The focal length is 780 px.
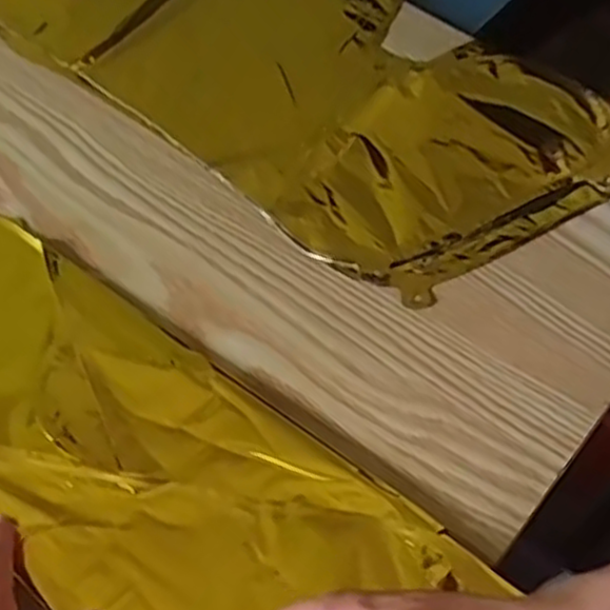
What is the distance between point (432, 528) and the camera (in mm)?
333

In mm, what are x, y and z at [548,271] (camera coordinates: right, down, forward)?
(130, -17, 429)

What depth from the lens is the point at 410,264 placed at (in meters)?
0.423

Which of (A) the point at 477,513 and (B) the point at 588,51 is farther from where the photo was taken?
(B) the point at 588,51

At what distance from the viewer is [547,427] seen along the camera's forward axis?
37.3 centimetres

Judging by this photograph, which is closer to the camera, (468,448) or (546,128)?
(468,448)

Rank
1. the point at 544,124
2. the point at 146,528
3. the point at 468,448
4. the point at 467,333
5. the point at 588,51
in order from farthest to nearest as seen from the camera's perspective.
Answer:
the point at 588,51
the point at 544,124
the point at 467,333
the point at 468,448
the point at 146,528

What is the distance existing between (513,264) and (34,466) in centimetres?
26.5

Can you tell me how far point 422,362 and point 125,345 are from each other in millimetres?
145

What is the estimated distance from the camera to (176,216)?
0.434m

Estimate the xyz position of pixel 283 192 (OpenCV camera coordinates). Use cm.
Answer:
(-1.2, -6.0, 43.4)

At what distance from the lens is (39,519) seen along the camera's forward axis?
1.062 ft

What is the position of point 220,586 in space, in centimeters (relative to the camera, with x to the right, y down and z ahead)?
(-3.5, 11.8, 31.8)

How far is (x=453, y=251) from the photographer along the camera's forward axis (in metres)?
0.428

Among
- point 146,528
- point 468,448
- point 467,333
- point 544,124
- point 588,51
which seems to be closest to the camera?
point 146,528

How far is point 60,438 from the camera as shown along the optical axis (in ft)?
1.125

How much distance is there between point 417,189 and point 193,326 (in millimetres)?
147

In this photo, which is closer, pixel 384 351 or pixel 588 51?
pixel 384 351

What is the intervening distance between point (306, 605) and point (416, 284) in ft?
0.616

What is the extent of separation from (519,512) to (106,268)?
23.7 cm

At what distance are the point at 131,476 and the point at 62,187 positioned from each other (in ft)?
0.601

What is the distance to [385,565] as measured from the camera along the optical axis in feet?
1.054

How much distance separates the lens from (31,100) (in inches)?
18.83
